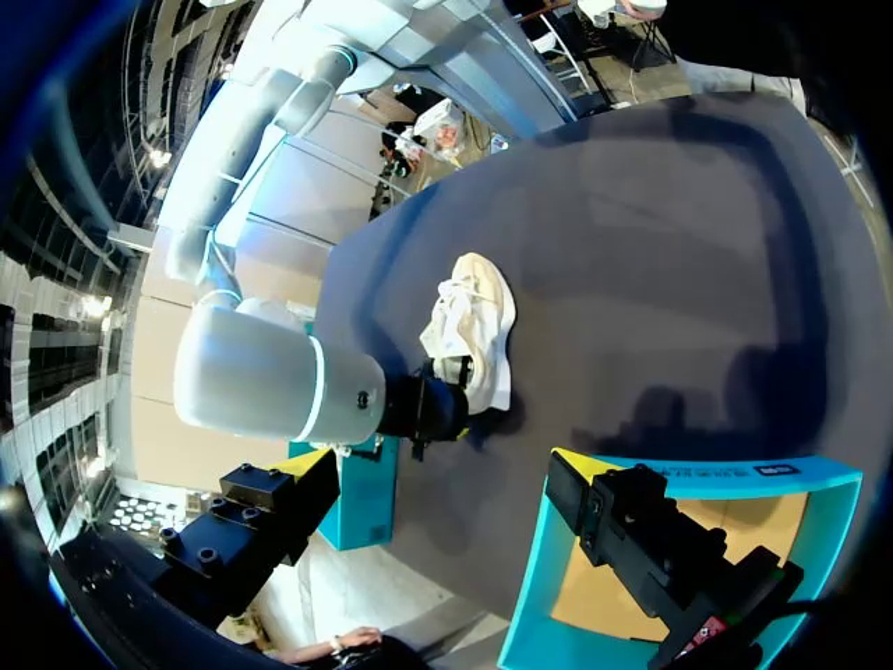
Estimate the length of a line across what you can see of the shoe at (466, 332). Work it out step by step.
Physical size ≈ 13.1 cm
Edge pixels: (425, 330), (507, 335)
Apparent size = sqrt((507 - 425)^2 + (335 - 330)^2) = 82 px
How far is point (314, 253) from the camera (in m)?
2.240
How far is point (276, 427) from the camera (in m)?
0.199
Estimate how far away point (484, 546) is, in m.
0.419
